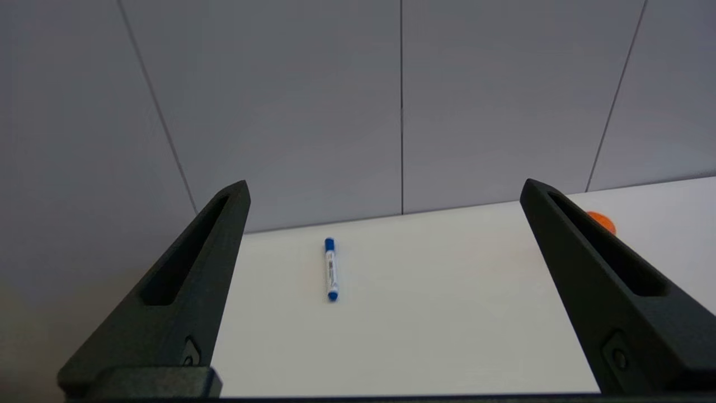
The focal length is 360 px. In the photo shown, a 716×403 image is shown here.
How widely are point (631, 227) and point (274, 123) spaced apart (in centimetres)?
67.3

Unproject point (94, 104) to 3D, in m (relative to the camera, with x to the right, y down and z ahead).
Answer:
(-0.414, -0.157, 0.551)

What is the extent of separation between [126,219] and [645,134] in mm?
1028

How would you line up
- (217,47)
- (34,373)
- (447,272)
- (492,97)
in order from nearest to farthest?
(217,47) < (447,272) < (492,97) < (34,373)

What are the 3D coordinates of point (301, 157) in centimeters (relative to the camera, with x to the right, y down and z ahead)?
(-11.1, -8.9, 65.4)

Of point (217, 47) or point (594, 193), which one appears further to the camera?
point (594, 193)

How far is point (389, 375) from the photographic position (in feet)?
1.485

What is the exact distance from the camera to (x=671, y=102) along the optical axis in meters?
0.688

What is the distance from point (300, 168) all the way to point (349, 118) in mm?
130

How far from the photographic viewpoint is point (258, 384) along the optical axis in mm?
454

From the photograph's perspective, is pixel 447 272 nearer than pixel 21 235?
Yes

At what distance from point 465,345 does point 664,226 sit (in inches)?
18.81

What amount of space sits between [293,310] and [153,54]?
43.3cm

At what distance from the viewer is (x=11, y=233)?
652 mm

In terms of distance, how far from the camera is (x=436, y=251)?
644 millimetres

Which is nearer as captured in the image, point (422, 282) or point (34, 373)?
point (422, 282)

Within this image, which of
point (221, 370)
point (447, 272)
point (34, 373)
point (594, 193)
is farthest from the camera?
point (34, 373)

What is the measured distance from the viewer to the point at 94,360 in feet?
0.201

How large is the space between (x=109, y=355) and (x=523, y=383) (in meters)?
0.477

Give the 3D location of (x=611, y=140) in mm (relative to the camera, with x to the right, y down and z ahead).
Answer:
(498, -132, 719)

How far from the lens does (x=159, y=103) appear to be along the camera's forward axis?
56.5 cm

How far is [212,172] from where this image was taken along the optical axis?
64.3 cm

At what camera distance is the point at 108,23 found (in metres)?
0.496
